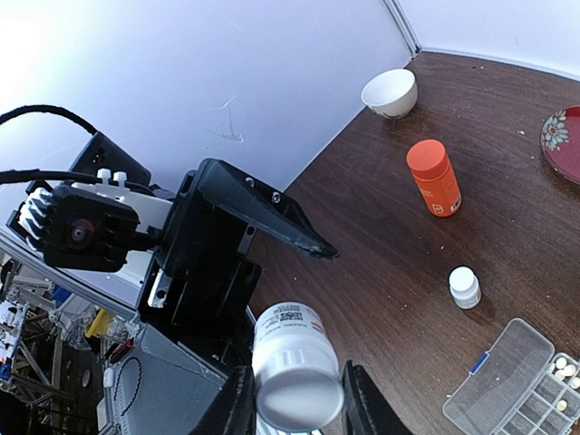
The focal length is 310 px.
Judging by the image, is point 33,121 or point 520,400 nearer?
point 520,400

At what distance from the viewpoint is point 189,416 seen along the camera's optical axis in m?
0.465

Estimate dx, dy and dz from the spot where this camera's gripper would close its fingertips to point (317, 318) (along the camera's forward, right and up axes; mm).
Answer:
(36, 8, 10)

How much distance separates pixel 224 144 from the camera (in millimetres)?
632

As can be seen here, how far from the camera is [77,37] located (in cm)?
40.3

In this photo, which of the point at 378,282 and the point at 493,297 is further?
the point at 378,282

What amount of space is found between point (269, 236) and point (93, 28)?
0.544 metres

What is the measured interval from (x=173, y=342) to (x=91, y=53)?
0.560 m

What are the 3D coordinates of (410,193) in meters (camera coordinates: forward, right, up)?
(0.467, 0.186, 0.034)

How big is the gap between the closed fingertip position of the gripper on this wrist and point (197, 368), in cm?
6.9

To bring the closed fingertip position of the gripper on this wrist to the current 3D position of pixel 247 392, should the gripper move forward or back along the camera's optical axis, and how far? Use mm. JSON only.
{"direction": "back", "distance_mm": 18}

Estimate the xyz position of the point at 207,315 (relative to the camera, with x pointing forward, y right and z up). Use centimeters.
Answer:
(18.4, -5.5, -6.4)

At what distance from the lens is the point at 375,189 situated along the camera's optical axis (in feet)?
1.693

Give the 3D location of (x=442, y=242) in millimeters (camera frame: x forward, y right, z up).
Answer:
(389, 204, -38)

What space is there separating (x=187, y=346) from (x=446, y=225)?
14.79 inches

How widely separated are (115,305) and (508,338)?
78.9 cm

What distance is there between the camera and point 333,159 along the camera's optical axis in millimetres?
631

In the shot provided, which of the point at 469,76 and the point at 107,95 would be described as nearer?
the point at 107,95

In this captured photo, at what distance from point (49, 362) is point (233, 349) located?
13.289 ft

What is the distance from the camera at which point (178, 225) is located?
0.162 meters

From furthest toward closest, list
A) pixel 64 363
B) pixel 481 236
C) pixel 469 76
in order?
pixel 64 363 > pixel 469 76 > pixel 481 236

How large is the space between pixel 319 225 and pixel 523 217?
0.341 m

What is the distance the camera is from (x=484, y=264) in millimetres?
335

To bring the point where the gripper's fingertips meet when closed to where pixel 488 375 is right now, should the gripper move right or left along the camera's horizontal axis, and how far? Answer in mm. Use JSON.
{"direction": "right", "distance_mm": 212}

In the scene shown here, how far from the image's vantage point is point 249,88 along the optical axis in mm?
601

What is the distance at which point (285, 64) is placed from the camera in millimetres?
609

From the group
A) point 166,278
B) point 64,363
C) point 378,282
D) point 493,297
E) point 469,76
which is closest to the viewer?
point 166,278
